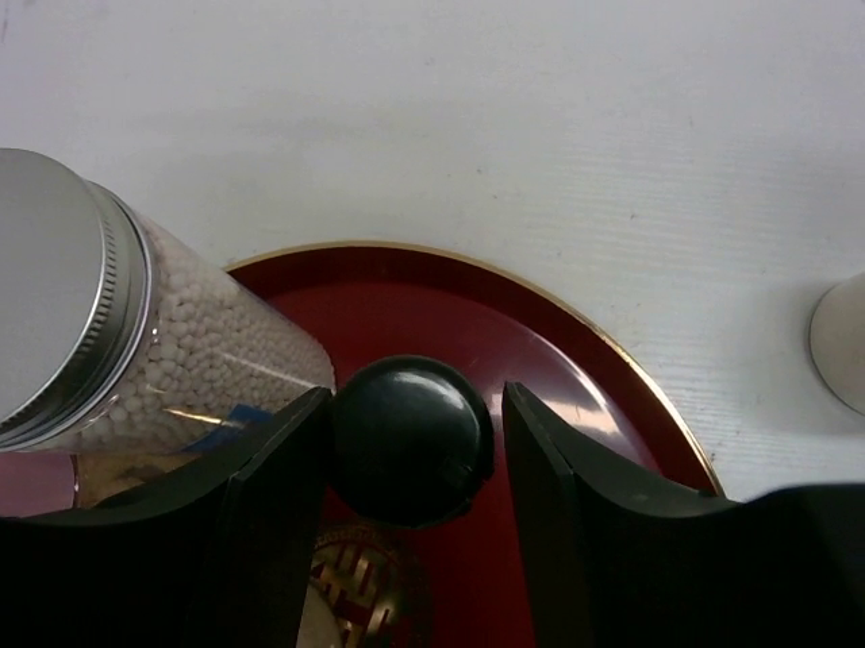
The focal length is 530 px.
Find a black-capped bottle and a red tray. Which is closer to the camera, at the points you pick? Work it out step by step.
Black-capped bottle: at (412, 447), depth ≈ 12.4 cm
Red tray: at (608, 366), depth ≈ 21.6 cm
Comparison: 12.4 < 21.6
Answer: black-capped bottle
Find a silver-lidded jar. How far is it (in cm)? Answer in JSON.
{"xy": [137, 326], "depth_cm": 10.2}
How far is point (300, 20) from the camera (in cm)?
29.5
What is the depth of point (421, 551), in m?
0.220
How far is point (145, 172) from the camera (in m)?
0.279
